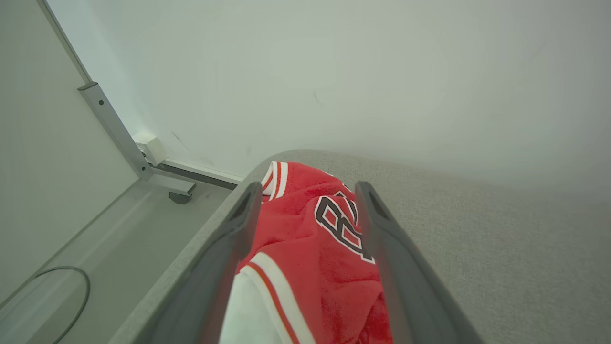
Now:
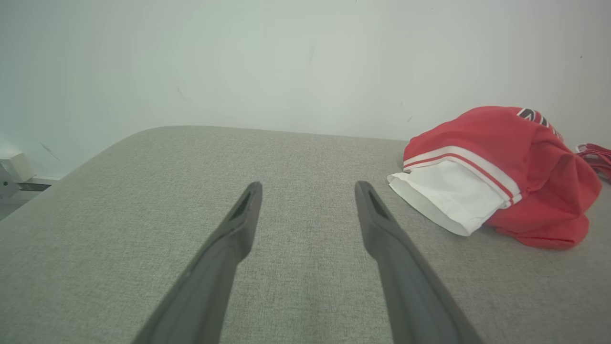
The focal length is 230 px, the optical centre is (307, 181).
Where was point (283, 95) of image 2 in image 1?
[466, 114]
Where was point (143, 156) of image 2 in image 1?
hidden
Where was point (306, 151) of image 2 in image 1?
[561, 278]
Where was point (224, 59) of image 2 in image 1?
[387, 58]
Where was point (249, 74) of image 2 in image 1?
[420, 80]
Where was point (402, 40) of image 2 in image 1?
out of view
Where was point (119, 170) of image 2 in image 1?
hidden
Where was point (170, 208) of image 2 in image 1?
out of view
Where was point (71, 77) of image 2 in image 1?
[200, 76]
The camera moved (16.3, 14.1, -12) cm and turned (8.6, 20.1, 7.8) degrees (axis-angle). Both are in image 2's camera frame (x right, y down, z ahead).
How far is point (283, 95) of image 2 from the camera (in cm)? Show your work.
Same point in image 1: (466, 114)
Lens distortion: small
Corrected for the turn = (466, 114) rotated by (-8.6, -20.1, -7.8) degrees = (358, 145)
Parallax in x = 358 - 283 = 75 px
Pixels from centre = 358 - 307 = 51 px
Depth = (focal length * move right - pixels from centre * move ahead) / parallax = (230 * 16.3 - 51 * (-12)) / 75 = (3749 - (-612)) / 75 = 4361 / 75 = 58.1 cm
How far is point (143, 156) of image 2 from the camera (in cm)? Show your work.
Same point in image 1: hidden, so can't triangulate
Estimated depth ≈ 33.0 cm
